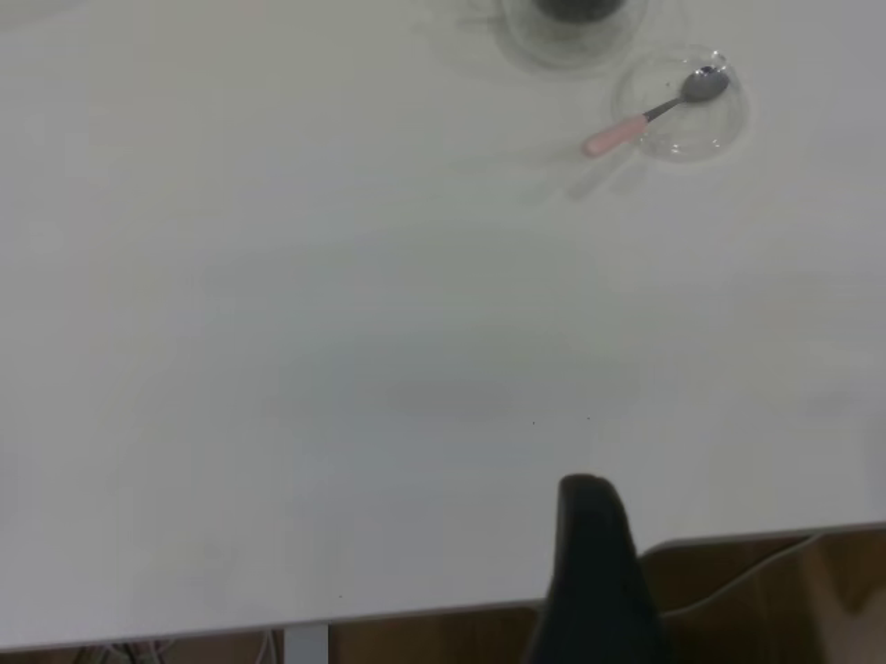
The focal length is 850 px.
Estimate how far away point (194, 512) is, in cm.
47.0
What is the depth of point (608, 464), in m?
0.476
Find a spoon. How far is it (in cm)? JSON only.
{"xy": [706, 83], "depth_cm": 58.5}
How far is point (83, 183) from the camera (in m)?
0.566
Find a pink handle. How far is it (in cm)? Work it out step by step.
Pixel: (631, 127)
Edges: (584, 152), (647, 120)
Size in the image = √((647 - 584)² + (152 - 120)²) = 71 px
Real size ≈ 5.0 cm
Depth = focal length · real size / size in the image = 850 · 5.0 / 71 = 59.9 cm
